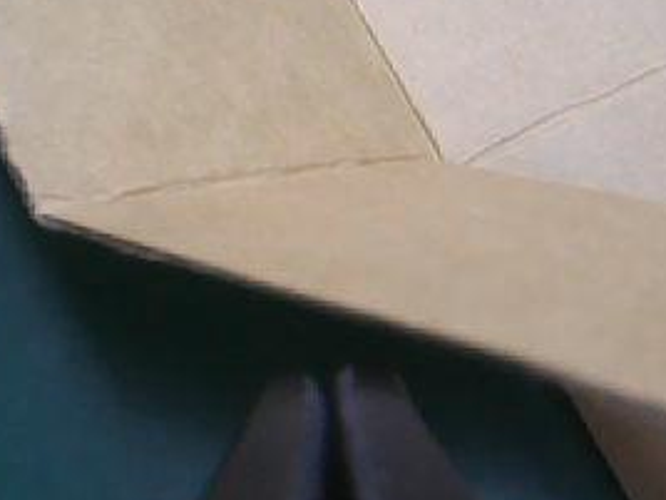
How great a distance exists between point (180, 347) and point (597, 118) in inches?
3.58

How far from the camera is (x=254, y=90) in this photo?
225 millimetres

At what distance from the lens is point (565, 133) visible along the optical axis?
0.236m

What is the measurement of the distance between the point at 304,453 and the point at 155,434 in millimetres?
119

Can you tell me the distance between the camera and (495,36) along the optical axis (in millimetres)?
241

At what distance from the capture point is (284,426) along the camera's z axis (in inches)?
4.11

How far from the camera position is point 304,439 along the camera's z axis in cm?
10.2

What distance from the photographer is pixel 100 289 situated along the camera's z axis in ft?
0.725

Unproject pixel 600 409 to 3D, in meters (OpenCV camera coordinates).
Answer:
(0.047, 0.028, 0.222)

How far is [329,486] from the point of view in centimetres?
10.0

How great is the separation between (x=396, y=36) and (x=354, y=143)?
2.6cm

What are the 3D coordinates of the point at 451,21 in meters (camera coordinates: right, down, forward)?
(0.023, -0.045, 0.241)

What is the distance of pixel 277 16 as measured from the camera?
23.4 centimetres

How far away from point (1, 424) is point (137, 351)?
26 millimetres

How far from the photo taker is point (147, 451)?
0.214 m

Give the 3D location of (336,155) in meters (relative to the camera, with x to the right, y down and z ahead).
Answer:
(0.001, -0.017, 0.226)
